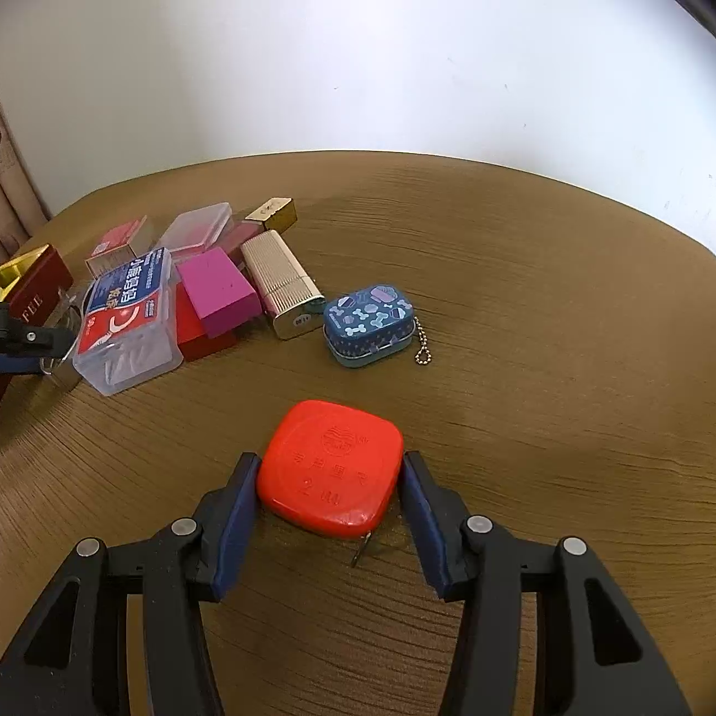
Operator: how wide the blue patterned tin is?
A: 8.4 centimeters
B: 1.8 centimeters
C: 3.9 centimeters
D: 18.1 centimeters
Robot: C
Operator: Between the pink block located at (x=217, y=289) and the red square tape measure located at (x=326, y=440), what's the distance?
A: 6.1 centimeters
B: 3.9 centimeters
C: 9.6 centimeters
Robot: C
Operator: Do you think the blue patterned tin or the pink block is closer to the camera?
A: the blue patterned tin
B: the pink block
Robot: A
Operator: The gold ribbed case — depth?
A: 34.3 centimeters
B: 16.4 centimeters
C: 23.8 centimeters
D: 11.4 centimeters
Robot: B
